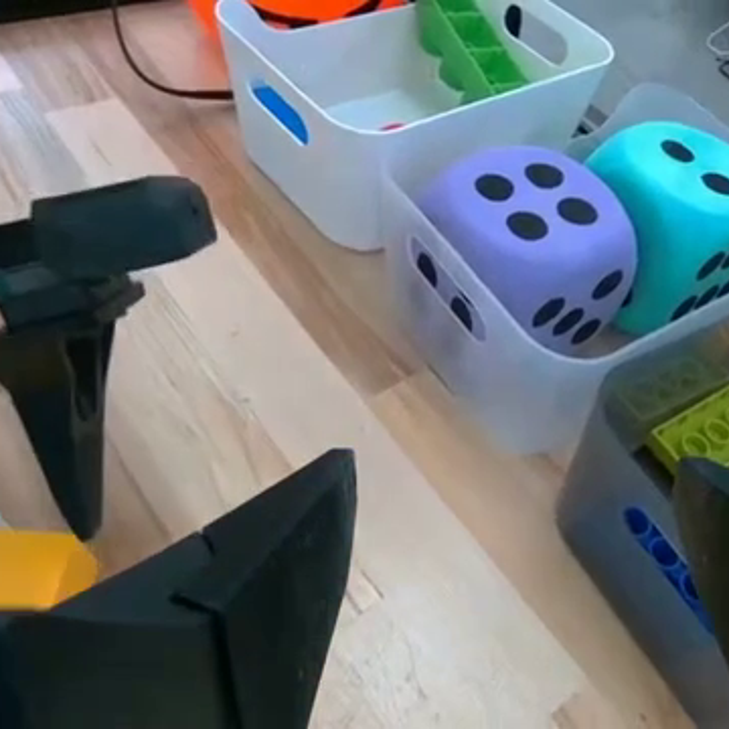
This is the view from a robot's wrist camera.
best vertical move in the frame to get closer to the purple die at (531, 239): up
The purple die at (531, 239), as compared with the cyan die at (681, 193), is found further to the left in the image.
